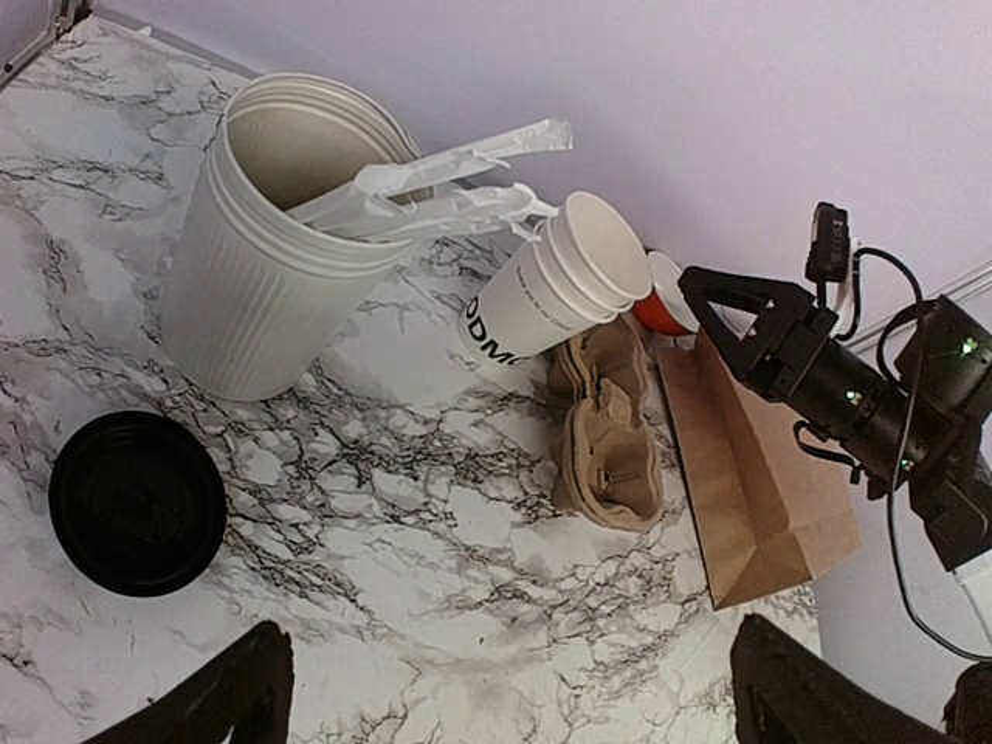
Along the approach axis only, how far from the fingertips to the lid near [135, 489]? Reply in plain English.

Measured along the approach axis, the fingertips are short of the lid near [135, 489] by 10.9cm.

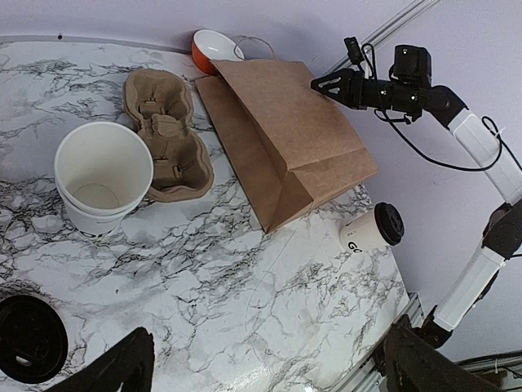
Along the approach axis only, how far from the fingertips to the brown paper bag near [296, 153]? Reply in plain English.

Measured along the approach axis, the fingertips are short of the brown paper bag by 33.8cm.

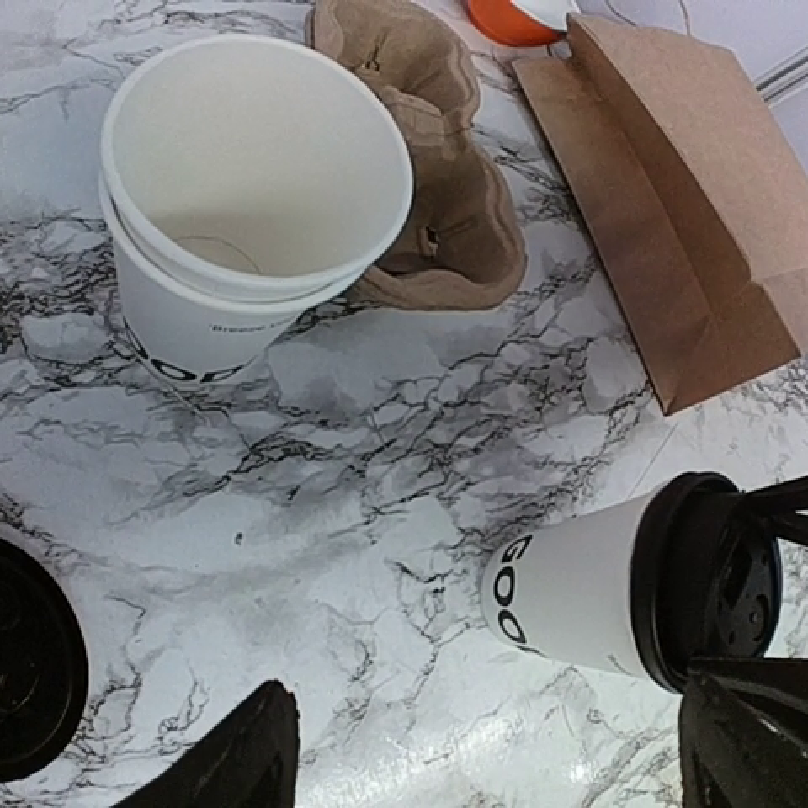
Along the approach axis only, how far from the fingertips to the lid near [9, 648]? Reply in plain English.

Measured along the approach axis, the fingertips are short of the lid near [9, 648] by 3.5cm.

